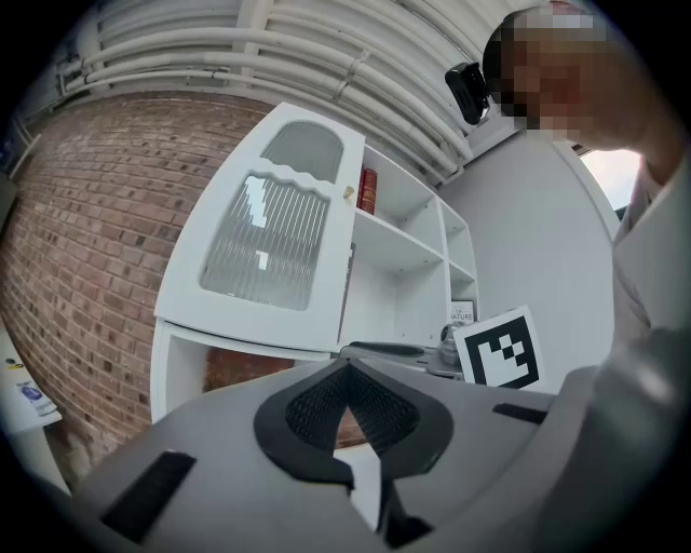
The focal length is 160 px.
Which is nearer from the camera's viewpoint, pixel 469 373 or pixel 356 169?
pixel 469 373

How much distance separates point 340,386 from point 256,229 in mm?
277

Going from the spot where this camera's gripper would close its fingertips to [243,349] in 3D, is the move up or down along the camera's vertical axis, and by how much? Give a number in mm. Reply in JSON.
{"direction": "down", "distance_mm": 58}

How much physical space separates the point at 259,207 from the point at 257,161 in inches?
4.53

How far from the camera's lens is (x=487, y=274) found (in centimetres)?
85.9

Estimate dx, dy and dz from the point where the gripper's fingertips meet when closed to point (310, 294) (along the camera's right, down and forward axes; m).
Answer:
(-0.070, -0.025, 0.169)

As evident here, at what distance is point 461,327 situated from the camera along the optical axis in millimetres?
101

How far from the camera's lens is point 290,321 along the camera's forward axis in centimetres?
25.3

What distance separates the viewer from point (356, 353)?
15.7 cm

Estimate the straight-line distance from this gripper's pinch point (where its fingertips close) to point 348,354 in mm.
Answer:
59

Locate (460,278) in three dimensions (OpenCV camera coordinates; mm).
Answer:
(522, 1, 656)

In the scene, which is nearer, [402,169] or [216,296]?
[216,296]

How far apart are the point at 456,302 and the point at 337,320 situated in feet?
2.080

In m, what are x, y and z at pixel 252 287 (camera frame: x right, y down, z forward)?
(-0.152, 0.016, 0.243)

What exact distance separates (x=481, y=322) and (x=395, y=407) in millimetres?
84

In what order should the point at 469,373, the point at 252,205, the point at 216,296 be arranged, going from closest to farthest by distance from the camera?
the point at 469,373 → the point at 216,296 → the point at 252,205

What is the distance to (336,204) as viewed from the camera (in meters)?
0.337

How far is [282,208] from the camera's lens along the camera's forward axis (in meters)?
0.291

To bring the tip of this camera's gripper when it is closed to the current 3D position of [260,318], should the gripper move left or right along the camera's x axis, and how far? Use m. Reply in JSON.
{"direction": "left", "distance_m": 0.140}

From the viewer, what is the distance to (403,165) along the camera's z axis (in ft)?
3.754

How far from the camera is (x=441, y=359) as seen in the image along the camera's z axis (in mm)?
126

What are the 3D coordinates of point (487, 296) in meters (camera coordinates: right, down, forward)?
(0.884, 0.117, 0.829)

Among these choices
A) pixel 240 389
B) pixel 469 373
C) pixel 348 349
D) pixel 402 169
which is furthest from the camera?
pixel 402 169

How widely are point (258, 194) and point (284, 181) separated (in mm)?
63

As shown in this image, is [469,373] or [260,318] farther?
[260,318]

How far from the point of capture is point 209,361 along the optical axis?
390mm

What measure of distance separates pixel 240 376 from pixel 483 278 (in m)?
1.354
